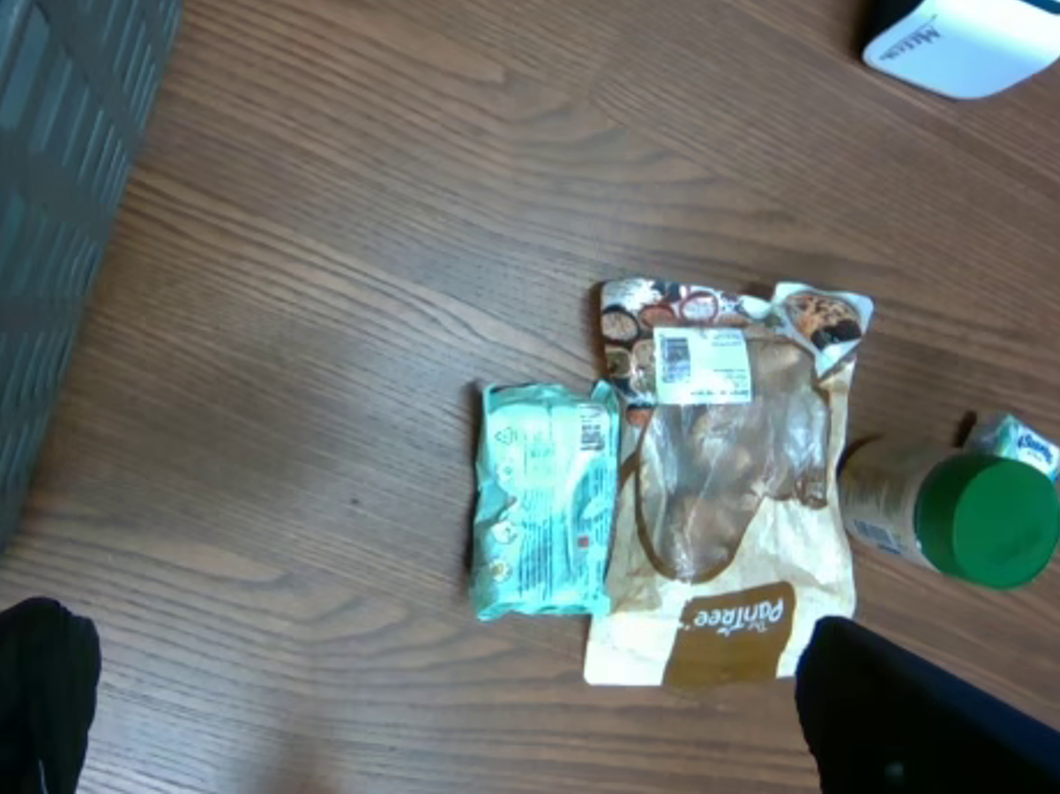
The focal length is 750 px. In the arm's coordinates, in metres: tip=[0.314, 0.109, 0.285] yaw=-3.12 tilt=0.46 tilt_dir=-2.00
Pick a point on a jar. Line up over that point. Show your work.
Jar: at (957, 508)
Spot straight below the gripper: (319, 423)
Offset right in the image: about 0.302 m
Offset up in the image: about -0.038 m
Image right, in the arm's axes = (cos(yaw), sin(yaw)) = (cos(-3.12), sin(-3.12)) = (-1.000, -0.022)
Image up, in the arm's axes = (-sin(yaw), cos(yaw)) = (0.022, -1.000)
Move = offset right * image right + offset up * image up = 0.302 * (-1.000, -0.022) + (-0.038) * (0.022, -1.000) = (-0.303, 0.031) m
Target = tip + move = (0.314, 0.109) + (-0.303, 0.031) = (0.011, 0.140) m
Length of the move = sqrt((-0.303)^2 + 0.031^2) = 0.305 m
Lined up to begin with (within 0.02 m)? 0.305 >= 0.02, so no
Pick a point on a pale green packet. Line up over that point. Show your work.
Pale green packet: at (550, 428)
Spot straight below the gripper: (319, 423)
Offset right in the image: about 0.115 m
Offset up in the image: about -0.001 m
Image right, in the arm's axes = (cos(yaw), sin(yaw)) = (cos(-3.12), sin(-3.12)) = (-1.000, -0.022)
Image up, in the arm's axes = (-sin(yaw), cos(yaw)) = (0.022, -1.000)
Move = offset right * image right + offset up * image up = 0.115 * (-1.000, -0.022) + (-0.001) * (0.022, -1.000) = (-0.115, -0.002) m
Target = tip + move = (0.314, 0.109) + (-0.115, -0.002) = (0.199, 0.107) m
Length of the move = sqrt((-0.115)^2 + (-0.002)^2) = 0.115 m
Lined up to begin with (within 0.02 m)? 0.115 >= 0.02, so no
